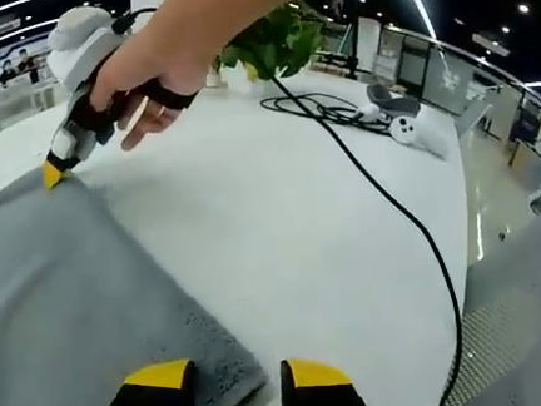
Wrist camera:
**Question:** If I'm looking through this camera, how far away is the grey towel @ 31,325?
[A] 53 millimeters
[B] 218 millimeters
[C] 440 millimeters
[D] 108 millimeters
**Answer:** [D]

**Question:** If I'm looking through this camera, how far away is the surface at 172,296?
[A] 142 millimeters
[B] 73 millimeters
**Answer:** [A]

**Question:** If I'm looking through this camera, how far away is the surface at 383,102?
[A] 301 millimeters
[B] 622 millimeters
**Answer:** [B]

